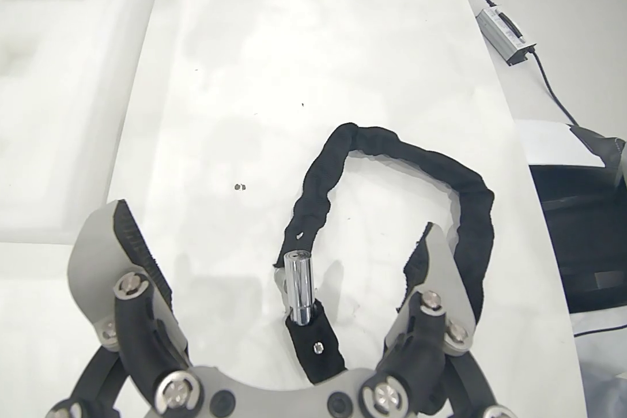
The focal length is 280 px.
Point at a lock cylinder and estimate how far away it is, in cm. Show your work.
Location: (299, 287)
Edge pixels: (296, 251), (303, 325)
Size in the image = sqrt((303 - 296)^2 + (325 - 251)^2) = 74 px
Physical size ≈ 5.0 cm
Depth = focal length * physical size / size in the image = 280 * 5.0 / 74 = 18.9 cm
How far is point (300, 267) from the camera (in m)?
0.179
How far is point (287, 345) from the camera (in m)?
0.204
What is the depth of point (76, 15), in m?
0.242
